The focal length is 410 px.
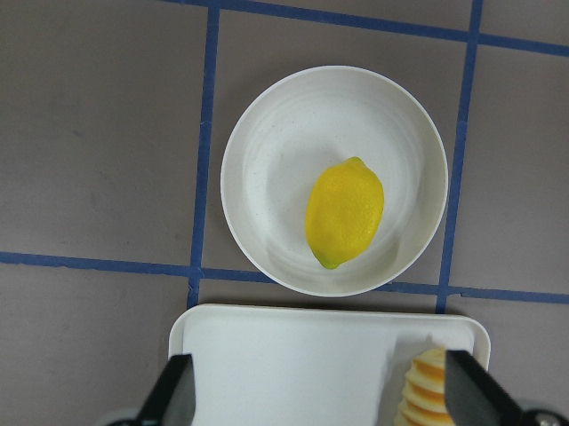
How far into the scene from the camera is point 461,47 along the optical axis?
14.71 inches

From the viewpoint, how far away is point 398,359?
0.402 meters

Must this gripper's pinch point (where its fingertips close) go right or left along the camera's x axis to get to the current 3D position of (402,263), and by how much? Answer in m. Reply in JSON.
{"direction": "right", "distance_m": 0.093}

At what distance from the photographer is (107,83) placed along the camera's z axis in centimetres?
35.3

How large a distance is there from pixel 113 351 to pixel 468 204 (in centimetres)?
36.1

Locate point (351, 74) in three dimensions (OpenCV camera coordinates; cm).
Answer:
(5.6, -11.9, 34.9)

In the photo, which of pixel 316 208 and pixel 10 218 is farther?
pixel 10 218

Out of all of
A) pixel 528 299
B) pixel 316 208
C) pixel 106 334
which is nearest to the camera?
pixel 316 208

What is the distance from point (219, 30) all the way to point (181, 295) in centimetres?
23.8

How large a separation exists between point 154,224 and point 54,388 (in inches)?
7.09

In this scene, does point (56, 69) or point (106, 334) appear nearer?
point (56, 69)

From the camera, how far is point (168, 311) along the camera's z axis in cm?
38.1

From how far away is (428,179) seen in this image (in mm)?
373

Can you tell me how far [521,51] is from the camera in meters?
0.379

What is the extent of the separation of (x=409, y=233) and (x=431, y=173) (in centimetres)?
5.8

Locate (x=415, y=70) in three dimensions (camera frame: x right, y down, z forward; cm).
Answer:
(11.8, -13.0, 37.3)

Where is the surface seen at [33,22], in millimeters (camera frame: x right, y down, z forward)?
(-210, -160, 342)

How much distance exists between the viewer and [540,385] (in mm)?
421

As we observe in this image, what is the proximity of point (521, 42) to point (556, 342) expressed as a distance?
11.70 inches

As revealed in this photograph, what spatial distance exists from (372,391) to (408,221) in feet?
0.562

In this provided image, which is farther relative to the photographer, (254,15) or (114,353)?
(114,353)

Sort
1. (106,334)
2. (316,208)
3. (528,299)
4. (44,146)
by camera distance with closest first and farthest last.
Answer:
(316,208) < (44,146) < (106,334) < (528,299)

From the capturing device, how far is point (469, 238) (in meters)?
0.396

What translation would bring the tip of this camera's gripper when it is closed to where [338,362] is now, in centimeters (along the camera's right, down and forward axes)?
(3.8, 8.5, 23.7)

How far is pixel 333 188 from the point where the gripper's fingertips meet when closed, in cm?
18.6

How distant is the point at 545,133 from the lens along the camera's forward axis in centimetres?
39.0

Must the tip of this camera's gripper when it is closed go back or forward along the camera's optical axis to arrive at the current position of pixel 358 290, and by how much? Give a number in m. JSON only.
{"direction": "forward", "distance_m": 0.207}
